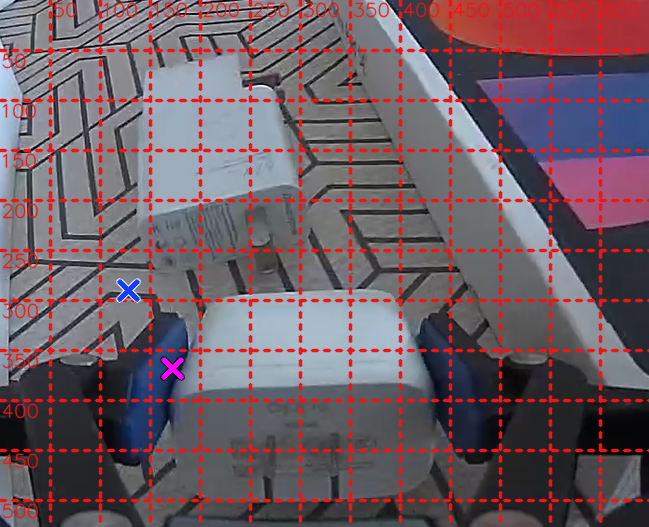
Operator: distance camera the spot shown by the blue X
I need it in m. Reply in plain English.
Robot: The depth is 0.227 metres.
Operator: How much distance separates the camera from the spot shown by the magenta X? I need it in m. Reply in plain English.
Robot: It's roughly 0.135 metres from the lens.
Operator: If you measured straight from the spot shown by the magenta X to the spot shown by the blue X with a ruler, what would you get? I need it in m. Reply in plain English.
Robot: Approximately 0.100 metres.
